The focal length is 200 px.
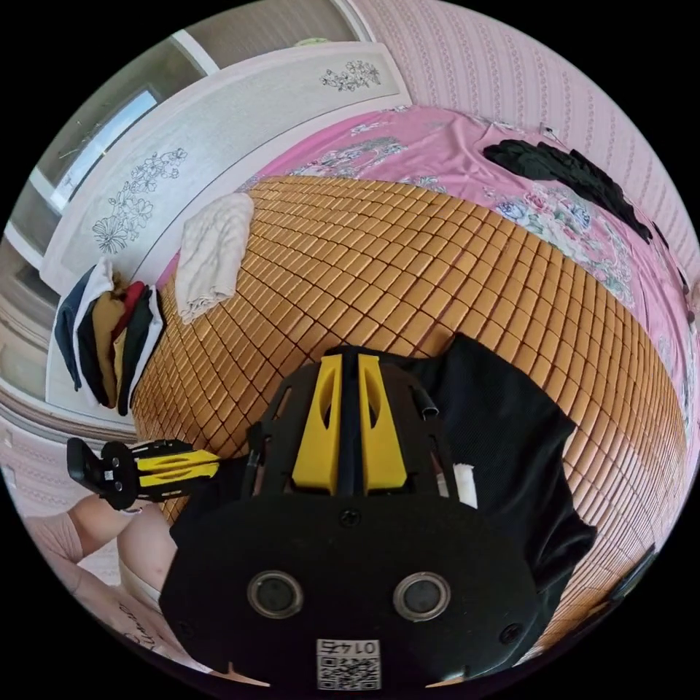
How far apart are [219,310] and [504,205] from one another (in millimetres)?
491

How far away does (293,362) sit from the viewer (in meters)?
0.220

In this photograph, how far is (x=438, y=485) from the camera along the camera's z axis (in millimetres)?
56

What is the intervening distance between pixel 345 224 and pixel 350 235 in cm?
3.3

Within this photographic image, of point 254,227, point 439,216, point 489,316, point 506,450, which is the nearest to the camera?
point 506,450

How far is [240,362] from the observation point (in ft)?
0.798

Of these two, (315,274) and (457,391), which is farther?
(315,274)

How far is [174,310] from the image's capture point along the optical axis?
1.171 ft

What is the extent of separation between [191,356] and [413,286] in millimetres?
352

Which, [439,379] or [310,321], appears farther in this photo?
[310,321]

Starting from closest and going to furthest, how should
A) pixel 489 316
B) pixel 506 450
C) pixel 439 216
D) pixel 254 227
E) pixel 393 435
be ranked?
1. pixel 393 435
2. pixel 506 450
3. pixel 489 316
4. pixel 439 216
5. pixel 254 227

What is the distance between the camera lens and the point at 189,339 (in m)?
0.300

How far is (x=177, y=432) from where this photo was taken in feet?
0.803

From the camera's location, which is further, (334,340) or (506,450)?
(334,340)

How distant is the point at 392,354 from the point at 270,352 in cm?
14.2

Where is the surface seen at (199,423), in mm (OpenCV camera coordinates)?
(-215, 91, 235)

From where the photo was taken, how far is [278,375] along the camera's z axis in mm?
221

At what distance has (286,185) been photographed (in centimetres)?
39.0

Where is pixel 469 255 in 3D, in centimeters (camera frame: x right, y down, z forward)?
(14.0, -12.2, 20.1)

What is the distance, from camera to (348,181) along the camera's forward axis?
0.321m

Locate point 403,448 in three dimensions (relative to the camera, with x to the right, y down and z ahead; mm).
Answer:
(19, 31, 67)

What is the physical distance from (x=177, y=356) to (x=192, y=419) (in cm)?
14.2

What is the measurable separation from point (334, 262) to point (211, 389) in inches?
9.50
